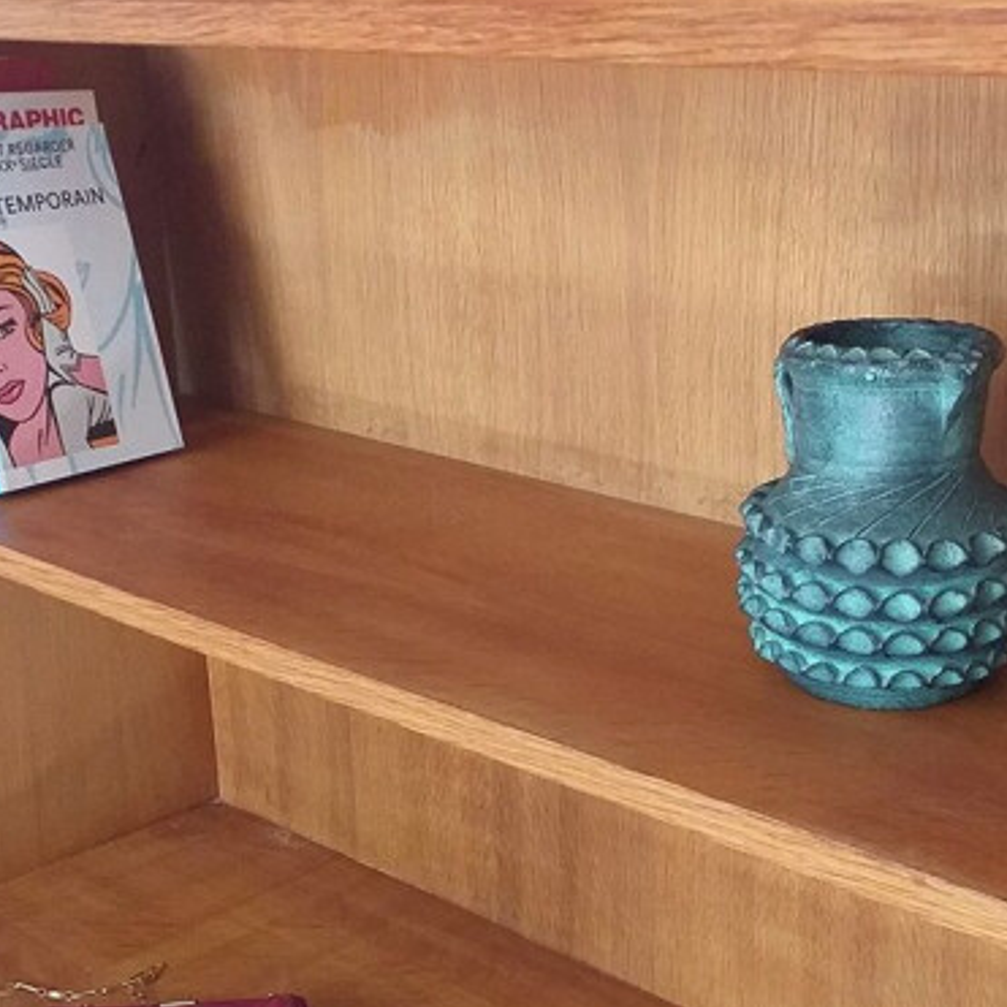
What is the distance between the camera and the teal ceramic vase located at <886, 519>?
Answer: The camera is 1.27 metres from the teal ceramic vase located at <886, 519>.
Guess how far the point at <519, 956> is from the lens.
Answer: 1.80 metres from the camera.
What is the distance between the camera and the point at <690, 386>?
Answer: Looks like 1.57 metres.
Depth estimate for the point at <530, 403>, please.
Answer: Around 1.67 metres.
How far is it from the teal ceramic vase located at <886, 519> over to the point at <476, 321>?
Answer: 0.49 metres
